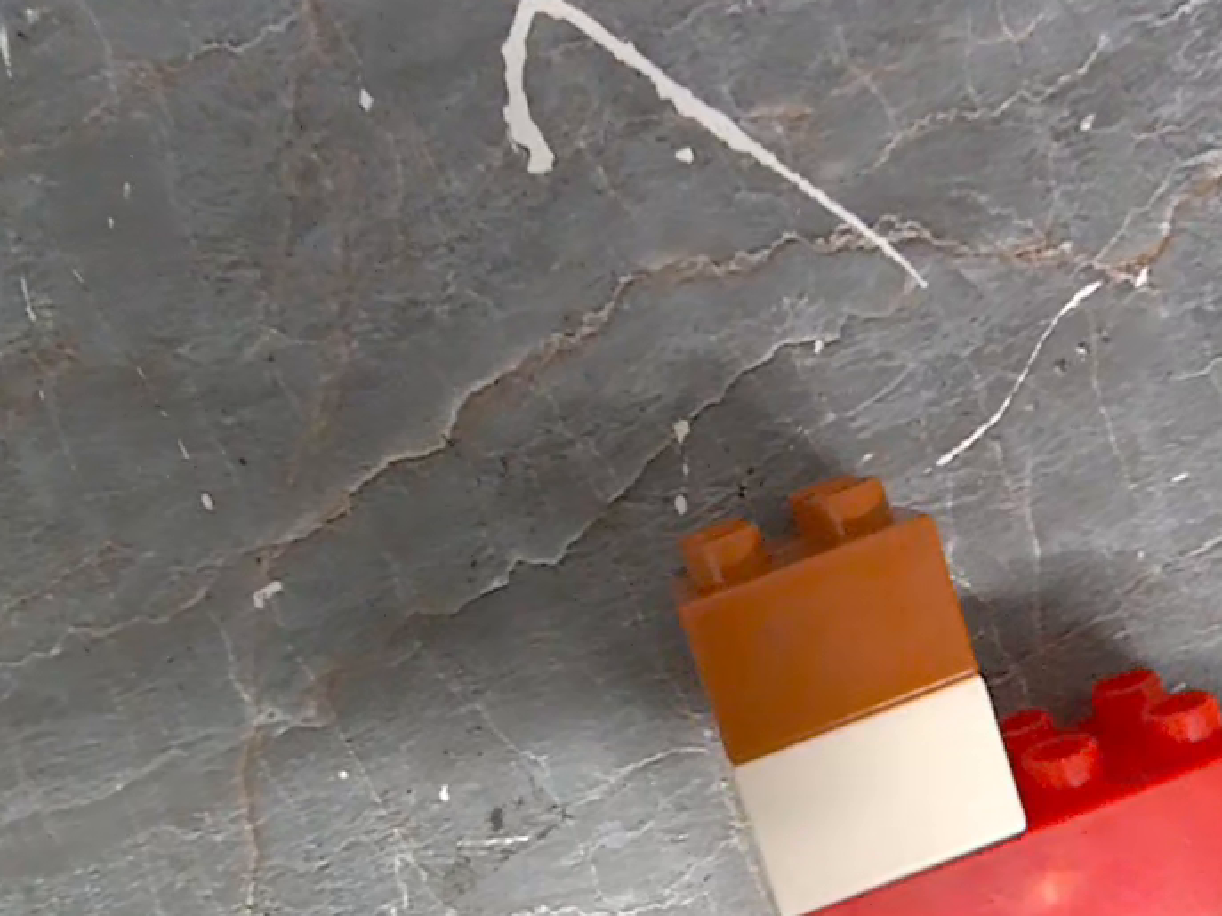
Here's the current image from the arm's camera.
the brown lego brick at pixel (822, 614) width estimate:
2.1 cm.
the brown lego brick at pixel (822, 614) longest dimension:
3.1 cm.
